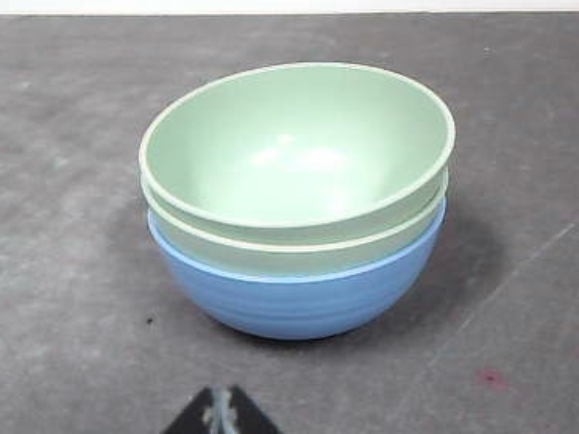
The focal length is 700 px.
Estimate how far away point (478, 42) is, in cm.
61.5
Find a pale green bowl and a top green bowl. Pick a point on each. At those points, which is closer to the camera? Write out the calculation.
Pale green bowl: at (228, 255), depth: about 27.3 cm
Top green bowl: at (294, 153), depth: about 36.2 cm
Comparison: 27.3 < 36.2
Closer to the camera: pale green bowl
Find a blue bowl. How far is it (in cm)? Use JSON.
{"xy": [311, 306], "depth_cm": 28.2}
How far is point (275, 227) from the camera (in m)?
0.258
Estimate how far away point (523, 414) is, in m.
0.279
